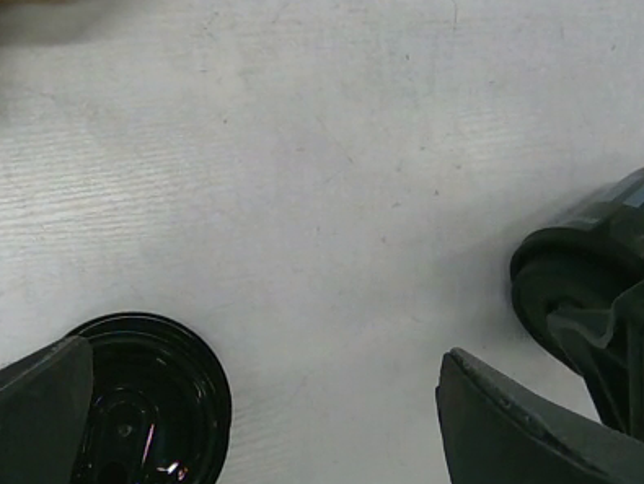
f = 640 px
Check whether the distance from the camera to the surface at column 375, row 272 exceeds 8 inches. yes
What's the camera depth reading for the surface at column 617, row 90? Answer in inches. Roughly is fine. approximately 16 inches
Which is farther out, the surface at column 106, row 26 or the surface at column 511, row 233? the surface at column 511, row 233
